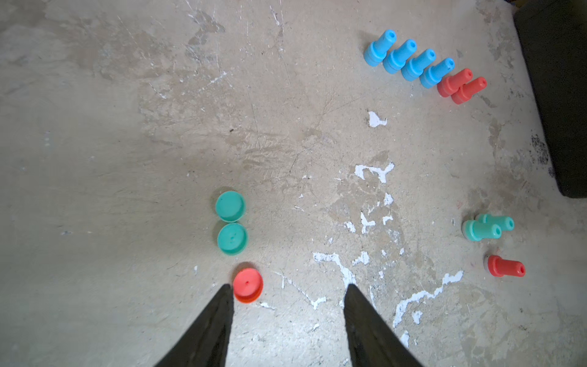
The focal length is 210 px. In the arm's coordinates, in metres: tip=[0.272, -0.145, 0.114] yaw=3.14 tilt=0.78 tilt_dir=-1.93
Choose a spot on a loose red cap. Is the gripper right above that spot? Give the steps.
Loose red cap: at (248, 284)
Going straight down, the gripper lands at: (254, 267)
Gap right in the image ≈ -0.005 m
Gap up in the image ≈ -0.014 m
Image right, in the arm's axes = (cos(yaw), sin(yaw)) = (cos(3.14), sin(3.14)) = (-1.000, 0.002)
Image up, in the arm's axes = (-sin(yaw), cos(yaw)) = (-0.002, -1.000)
Move = gap right · image right + gap up · image up = -0.005 · (-1.000, 0.002) + (-0.014) · (-0.002, -1.000) = (0.005, 0.014) m
Target = tip + move = (0.272, -0.145) + (0.005, 0.014) = (0.277, -0.131) m
Distance to move = √(0.005² + 0.014²) = 0.015 m
Lined up (within 0.02 m)? 0.015 < 0.02, so yes
